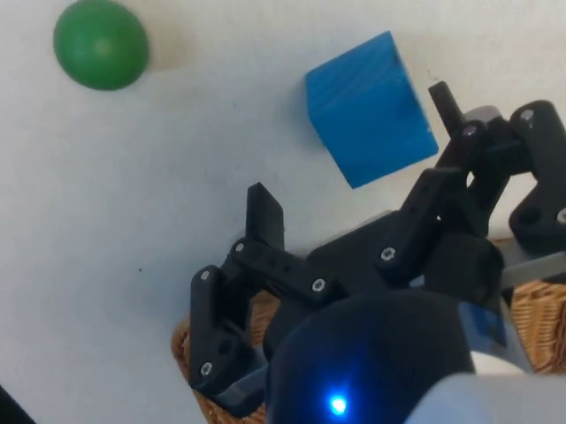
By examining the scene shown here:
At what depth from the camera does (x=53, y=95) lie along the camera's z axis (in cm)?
30.7

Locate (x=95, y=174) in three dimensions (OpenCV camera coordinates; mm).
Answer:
(-119, -30, 341)

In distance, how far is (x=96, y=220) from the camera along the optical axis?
365mm

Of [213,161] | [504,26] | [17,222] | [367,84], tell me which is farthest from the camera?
[17,222]

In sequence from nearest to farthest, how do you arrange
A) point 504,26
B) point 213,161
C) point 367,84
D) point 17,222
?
point 367,84 < point 504,26 < point 213,161 < point 17,222

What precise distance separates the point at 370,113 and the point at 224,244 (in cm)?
16.4

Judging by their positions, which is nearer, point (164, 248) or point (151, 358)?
point (164, 248)

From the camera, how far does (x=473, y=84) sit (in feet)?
0.972

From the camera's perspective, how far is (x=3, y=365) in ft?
1.561

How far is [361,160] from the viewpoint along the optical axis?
26.9 cm

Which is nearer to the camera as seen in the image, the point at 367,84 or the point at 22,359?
the point at 367,84

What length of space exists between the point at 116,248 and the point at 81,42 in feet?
0.562

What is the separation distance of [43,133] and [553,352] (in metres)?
0.398

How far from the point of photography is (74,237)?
0.376 metres

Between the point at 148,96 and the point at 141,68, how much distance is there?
0.132ft

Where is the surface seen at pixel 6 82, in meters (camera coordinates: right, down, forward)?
(-0.155, -0.078, 0.302)

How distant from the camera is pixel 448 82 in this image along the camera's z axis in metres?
0.296

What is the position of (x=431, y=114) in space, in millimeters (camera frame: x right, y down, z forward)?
(84, -61, 309)

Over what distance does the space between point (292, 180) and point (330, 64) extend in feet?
0.269

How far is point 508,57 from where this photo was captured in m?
0.286

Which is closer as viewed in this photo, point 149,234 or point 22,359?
point 149,234

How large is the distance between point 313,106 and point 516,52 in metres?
0.115

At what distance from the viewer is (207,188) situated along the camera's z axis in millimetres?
346
